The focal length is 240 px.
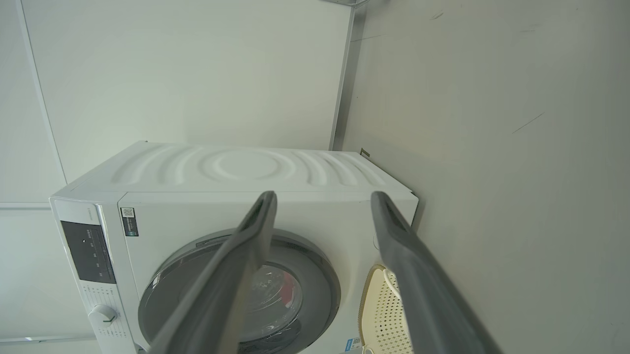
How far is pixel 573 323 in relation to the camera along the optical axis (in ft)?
1.00

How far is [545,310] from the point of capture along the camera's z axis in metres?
0.34

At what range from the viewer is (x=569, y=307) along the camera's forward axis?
31.3cm
